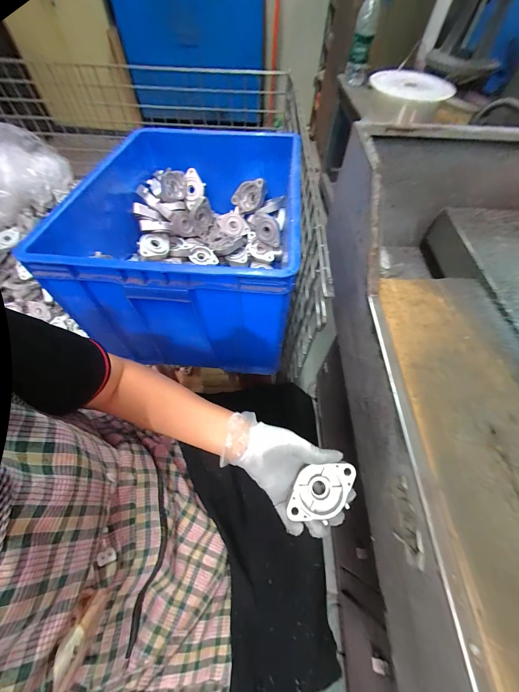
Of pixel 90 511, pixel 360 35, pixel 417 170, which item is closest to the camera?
pixel 90 511

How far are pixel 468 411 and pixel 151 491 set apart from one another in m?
0.427

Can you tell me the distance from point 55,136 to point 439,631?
157.9 centimetres

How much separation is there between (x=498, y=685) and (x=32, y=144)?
62.66 inches

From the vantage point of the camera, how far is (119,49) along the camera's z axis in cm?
180.5

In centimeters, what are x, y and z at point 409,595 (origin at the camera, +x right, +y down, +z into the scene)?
(15.5, 25.9, 27.5)

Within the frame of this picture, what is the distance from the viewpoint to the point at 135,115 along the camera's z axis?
3.132ft

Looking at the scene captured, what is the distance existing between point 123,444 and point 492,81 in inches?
88.55

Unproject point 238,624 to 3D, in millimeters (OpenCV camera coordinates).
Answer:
(-31, 420, 399)

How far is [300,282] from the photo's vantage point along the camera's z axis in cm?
54.9

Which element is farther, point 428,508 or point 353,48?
point 353,48

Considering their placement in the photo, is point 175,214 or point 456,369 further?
point 175,214

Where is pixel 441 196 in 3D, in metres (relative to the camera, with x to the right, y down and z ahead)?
(0.396, -0.326, 0.577)

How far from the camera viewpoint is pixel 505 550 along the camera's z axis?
24.6cm

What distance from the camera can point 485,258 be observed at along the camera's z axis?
489mm

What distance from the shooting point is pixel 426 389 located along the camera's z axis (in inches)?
13.27

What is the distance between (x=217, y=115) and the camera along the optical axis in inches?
39.58

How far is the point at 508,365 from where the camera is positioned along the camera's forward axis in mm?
350

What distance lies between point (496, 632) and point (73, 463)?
0.376m

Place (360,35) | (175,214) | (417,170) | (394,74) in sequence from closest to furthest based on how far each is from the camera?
(417,170), (175,214), (394,74), (360,35)

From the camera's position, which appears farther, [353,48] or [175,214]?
[353,48]

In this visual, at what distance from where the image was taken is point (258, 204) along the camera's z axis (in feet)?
2.377

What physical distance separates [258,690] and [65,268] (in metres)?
0.670
